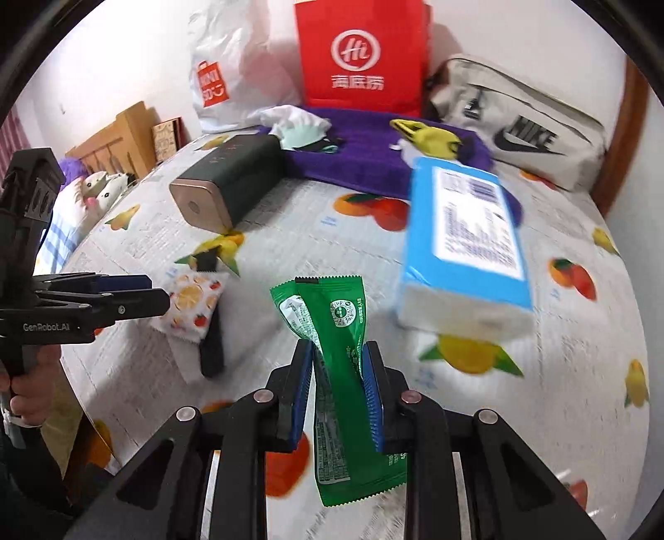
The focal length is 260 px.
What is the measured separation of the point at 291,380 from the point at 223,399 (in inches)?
4.00

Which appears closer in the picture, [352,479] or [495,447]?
[495,447]

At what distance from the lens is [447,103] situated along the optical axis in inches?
13.45

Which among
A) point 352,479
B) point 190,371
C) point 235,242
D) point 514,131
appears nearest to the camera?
point 352,479

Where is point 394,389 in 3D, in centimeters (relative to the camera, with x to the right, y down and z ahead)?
(2.0, 3.8, 8.3)

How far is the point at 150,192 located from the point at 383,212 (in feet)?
1.275

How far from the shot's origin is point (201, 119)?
0.455 m

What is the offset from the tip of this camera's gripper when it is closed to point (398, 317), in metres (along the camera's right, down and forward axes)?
(0.041, -0.012, 0.042)

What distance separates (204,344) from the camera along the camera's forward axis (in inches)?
6.57

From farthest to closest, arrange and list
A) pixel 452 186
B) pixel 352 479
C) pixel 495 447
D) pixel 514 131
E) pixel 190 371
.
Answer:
pixel 514 131 → pixel 452 186 → pixel 190 371 → pixel 352 479 → pixel 495 447

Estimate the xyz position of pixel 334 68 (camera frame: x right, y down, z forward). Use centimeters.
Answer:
(-0.5, -38.7, 34.4)

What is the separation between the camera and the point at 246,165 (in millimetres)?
233

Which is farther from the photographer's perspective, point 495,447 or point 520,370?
point 520,370

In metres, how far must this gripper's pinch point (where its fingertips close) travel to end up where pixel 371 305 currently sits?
0.070

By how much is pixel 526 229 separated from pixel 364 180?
0.206 metres

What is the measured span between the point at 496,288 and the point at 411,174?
0.540 ft

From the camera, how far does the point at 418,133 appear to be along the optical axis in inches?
9.92

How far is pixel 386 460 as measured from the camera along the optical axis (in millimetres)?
90

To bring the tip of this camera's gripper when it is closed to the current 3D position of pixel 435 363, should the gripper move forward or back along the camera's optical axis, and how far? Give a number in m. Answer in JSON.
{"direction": "forward", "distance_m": 0.032}

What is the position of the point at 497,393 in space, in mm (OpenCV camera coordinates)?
(113, 78, 141)

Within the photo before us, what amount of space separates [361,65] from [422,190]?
335mm

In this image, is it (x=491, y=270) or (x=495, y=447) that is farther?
(x=491, y=270)

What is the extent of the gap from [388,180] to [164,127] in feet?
2.930

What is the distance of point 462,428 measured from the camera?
6.5 centimetres

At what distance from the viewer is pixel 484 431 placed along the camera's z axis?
5.8 cm

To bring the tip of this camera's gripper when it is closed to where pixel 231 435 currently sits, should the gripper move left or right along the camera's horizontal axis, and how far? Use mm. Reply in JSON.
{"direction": "left", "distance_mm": 30}

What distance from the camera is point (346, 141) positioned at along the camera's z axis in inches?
14.32
